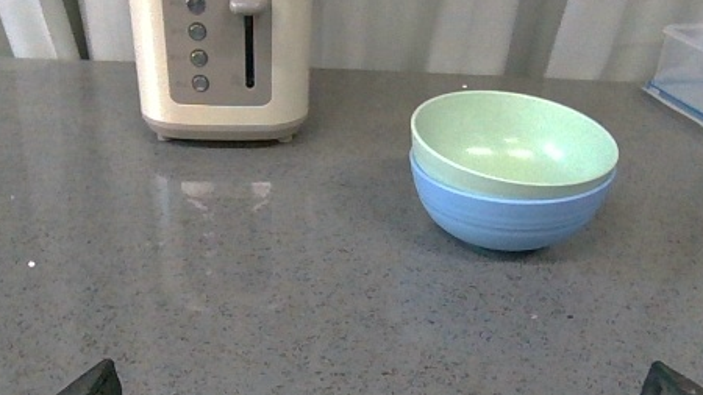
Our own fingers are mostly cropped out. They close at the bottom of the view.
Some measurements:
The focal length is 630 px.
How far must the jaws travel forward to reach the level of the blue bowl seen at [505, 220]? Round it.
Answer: 27 cm more.
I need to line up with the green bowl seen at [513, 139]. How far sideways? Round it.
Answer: For the green bowl seen at [513, 139]: 15 cm right.
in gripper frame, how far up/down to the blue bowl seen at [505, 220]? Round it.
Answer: For the arm to point straight at the blue bowl seen at [505, 220], its up/down shift in the gripper's frame is 11 cm down.
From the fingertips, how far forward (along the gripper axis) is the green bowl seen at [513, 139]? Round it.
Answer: Approximately 39 cm.
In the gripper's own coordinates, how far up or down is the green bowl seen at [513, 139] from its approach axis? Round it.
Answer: For the arm to point straight at the green bowl seen at [513, 139], its up/down shift in the gripper's own frame is 10 cm down.
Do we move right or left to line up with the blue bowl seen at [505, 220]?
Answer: Confirmed: right.
